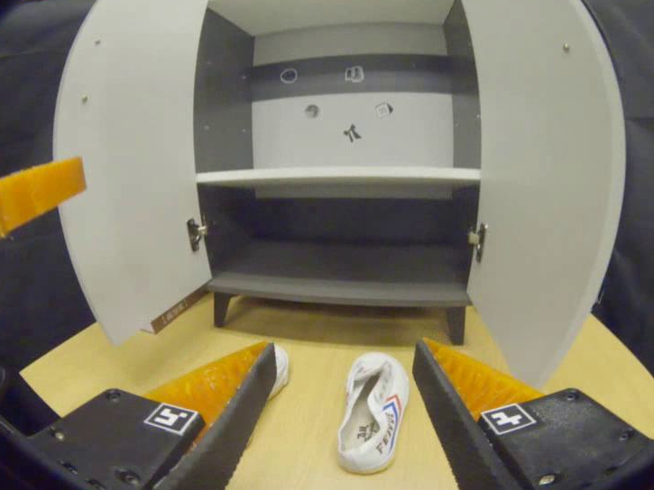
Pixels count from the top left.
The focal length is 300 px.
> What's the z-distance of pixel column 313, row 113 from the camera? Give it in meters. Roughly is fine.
0.63
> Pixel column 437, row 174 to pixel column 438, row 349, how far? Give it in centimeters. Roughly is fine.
30
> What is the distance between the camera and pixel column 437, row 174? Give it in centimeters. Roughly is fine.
36
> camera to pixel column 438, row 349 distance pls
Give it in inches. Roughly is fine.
5
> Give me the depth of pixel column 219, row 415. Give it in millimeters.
82
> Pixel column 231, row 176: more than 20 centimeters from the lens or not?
Yes.
